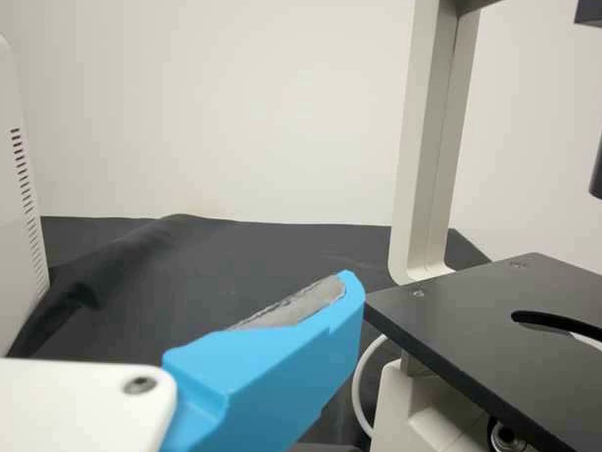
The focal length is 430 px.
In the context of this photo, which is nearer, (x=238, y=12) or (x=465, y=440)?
(x=465, y=440)

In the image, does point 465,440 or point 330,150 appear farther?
point 330,150

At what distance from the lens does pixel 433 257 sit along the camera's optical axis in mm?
344

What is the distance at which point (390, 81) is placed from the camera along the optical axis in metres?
0.937

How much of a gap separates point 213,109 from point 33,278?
0.559 metres

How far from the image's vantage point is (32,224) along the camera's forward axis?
551 mm

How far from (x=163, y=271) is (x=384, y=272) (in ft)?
1.275

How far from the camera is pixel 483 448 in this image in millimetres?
270

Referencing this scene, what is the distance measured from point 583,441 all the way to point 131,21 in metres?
1.035

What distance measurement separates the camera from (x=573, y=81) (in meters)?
0.885

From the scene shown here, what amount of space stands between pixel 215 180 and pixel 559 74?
769 millimetres

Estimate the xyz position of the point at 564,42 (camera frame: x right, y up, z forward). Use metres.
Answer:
(0.522, 0.364, 0.867)

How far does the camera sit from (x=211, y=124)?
0.991 m

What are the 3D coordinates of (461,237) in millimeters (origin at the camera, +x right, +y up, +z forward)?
(340, -25, 920)

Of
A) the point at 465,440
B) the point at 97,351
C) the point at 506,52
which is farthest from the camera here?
the point at 506,52

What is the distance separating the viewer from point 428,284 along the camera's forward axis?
0.296 meters

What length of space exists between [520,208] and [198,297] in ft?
2.427

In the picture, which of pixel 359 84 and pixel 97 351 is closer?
pixel 97 351

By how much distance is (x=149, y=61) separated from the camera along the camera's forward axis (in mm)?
954

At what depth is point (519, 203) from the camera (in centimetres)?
97.6

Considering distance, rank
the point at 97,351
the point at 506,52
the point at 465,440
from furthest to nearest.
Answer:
the point at 506,52 > the point at 97,351 > the point at 465,440

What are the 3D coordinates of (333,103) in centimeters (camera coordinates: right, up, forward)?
(7.2, 27.2, 95.8)

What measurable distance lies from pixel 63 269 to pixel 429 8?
60.3 centimetres
